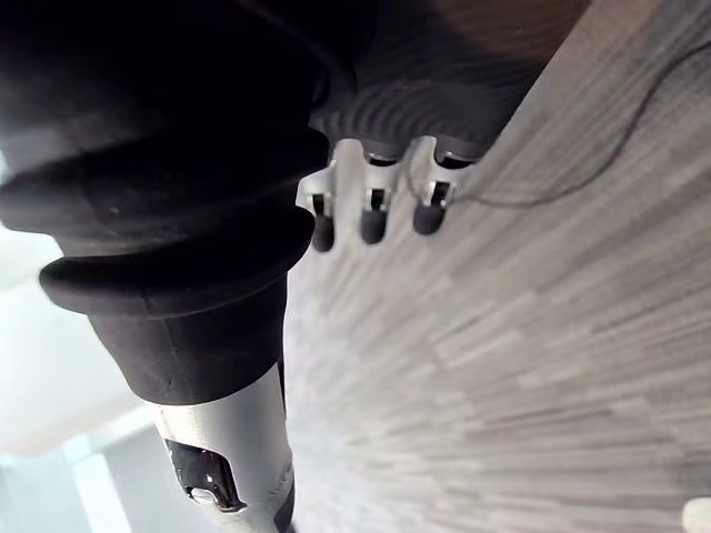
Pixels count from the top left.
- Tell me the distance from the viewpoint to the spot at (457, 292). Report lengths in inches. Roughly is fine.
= 34
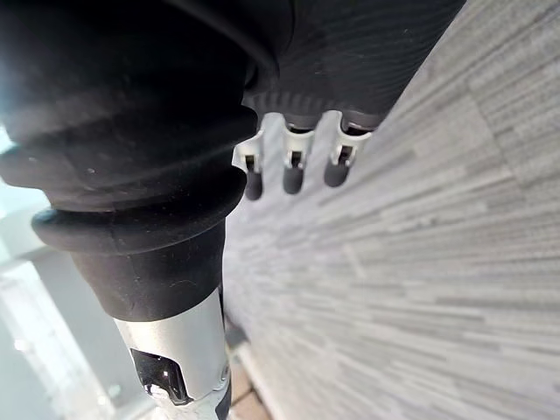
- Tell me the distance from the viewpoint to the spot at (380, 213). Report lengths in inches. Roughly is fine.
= 33
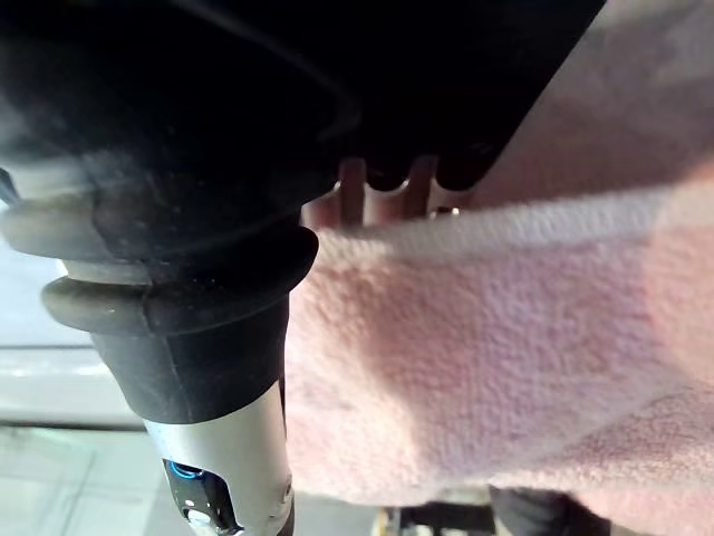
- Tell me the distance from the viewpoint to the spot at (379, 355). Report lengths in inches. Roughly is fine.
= 3
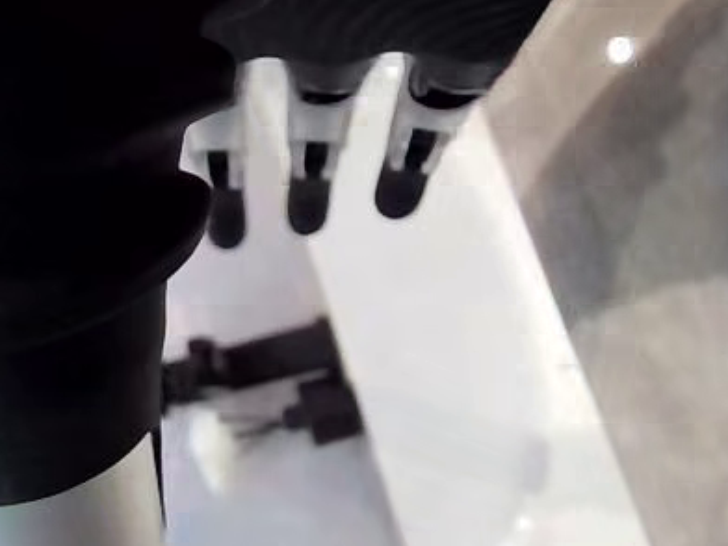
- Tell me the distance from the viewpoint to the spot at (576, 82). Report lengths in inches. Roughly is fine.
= 9
